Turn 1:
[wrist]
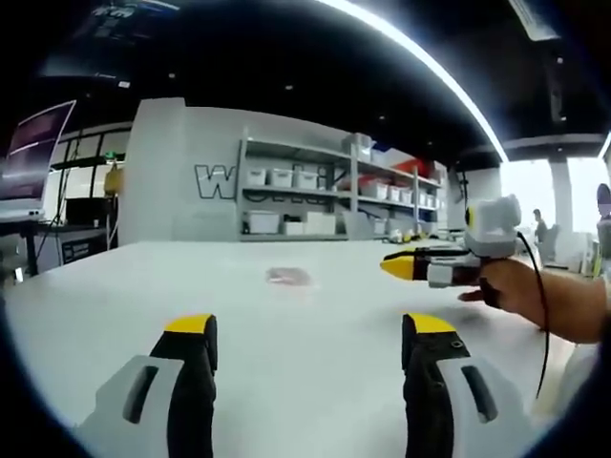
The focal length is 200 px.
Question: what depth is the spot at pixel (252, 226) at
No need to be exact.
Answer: 2416 millimetres

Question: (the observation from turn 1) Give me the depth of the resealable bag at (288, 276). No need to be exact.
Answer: 424 millimetres

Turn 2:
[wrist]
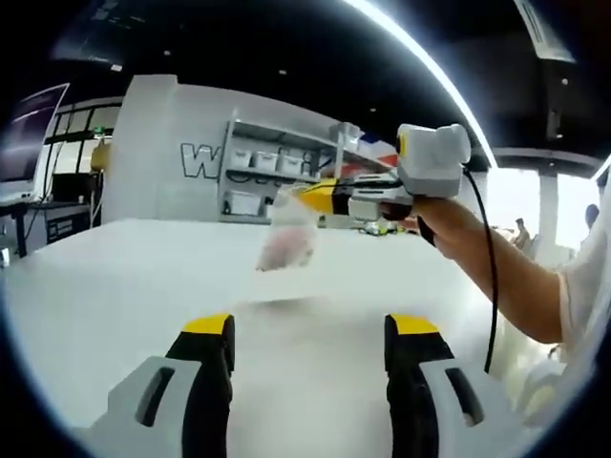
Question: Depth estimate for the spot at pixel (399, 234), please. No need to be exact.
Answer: 1492 millimetres

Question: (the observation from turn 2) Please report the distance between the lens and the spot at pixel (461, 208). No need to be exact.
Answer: 175 millimetres

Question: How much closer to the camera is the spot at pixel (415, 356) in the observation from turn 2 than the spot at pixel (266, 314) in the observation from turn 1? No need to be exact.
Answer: 181 millimetres

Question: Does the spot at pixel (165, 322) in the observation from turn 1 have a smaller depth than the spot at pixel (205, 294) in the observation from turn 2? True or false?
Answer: True

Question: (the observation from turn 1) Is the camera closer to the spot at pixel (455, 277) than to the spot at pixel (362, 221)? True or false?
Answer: True

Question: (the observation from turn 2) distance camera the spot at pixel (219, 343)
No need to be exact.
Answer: 75 millimetres

